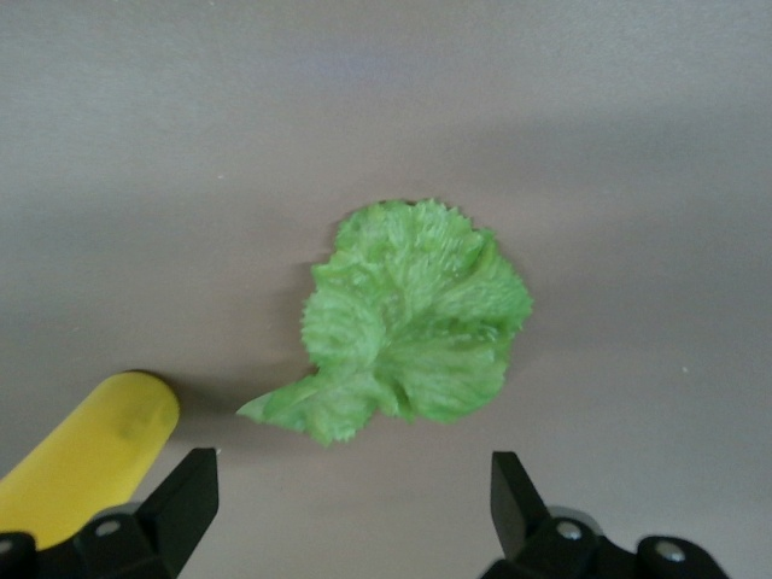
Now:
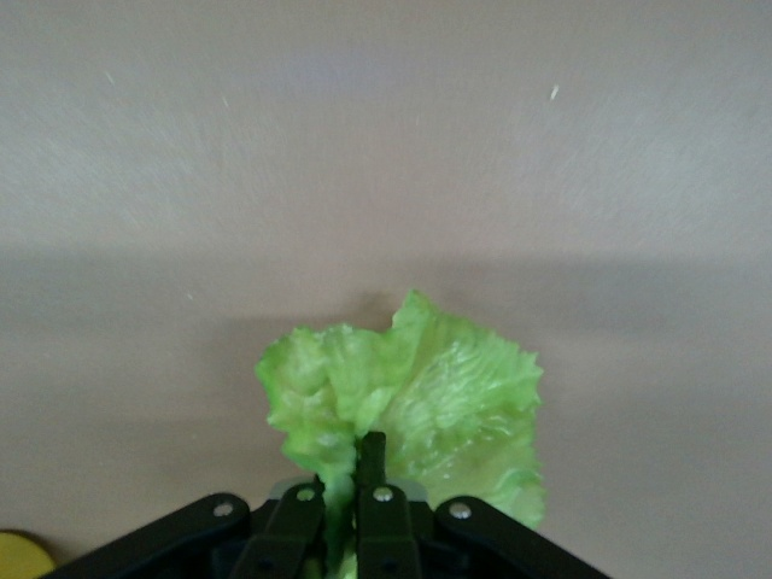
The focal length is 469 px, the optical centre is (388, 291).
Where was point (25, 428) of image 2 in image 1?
[127, 295]
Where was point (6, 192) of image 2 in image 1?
[64, 113]
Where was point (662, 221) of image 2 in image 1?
[597, 45]
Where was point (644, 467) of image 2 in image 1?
[601, 260]
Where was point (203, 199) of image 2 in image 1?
[213, 93]
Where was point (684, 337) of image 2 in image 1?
[625, 146]
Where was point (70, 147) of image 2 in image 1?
[101, 67]
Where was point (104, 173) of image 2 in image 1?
[132, 84]
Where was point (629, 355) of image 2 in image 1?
[579, 169]
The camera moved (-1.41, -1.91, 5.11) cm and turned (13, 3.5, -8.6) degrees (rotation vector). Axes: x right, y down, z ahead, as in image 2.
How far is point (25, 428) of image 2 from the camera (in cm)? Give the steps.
In image 1: (127, 295)
Lens distortion: small
With the camera's turn undone = (127, 295) rotated by (-13, -3.5, 8.6) degrees = (77, 361)
Disparity in y = 361 - 428 = -67 px
Pixels from centre = 361 - 291 = 70 px
Depth = (focal length · move down - pixels from centre · move ahead) / disparity = (469 · (-1.91) - 70 · 5.11) / (-67) = (-895.79 - 357.7) / (-67) = -1253.49 / (-67) = 18.7 cm
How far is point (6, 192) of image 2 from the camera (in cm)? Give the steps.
In image 1: (64, 113)
Lens distortion: small
With the camera's turn undone = (64, 113) rotated by (-13, -3.5, 8.6) degrees = (67, 176)
Disparity in x = 67 - 6 = 61 px
Pixels from centre = 67 - 388 = -321 px
Depth = (focal length · move right - pixels from centre · move ahead) / disparity = (469 · (-1.41) - (-321) · 5.11) / 61 = (-661.29 - (-1640.31)) / 61 = 979.02 / 61 = 16.0 cm
